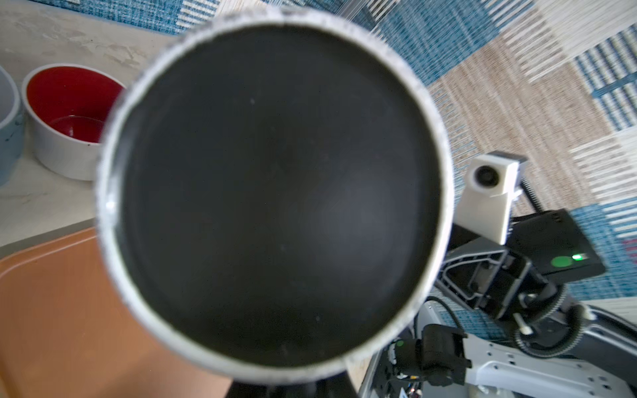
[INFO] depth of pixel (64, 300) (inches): 8.3
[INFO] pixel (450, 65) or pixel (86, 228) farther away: pixel (450, 65)
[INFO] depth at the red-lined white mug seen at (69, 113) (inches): 9.5
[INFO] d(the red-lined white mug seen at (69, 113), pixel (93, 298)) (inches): 7.3
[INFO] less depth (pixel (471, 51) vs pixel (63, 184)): pixel (63, 184)
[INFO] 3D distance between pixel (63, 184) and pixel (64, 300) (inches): 4.5
